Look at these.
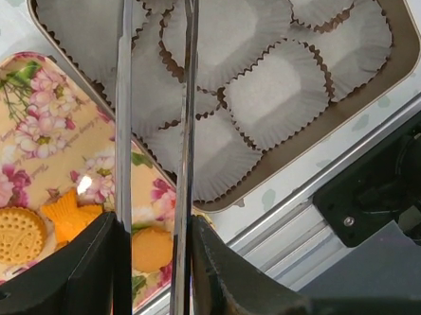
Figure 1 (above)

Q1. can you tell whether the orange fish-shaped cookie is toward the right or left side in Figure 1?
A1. left

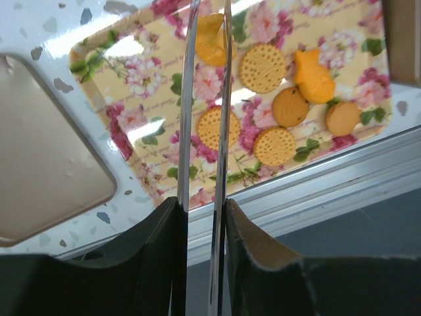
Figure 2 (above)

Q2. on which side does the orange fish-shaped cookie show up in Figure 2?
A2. right

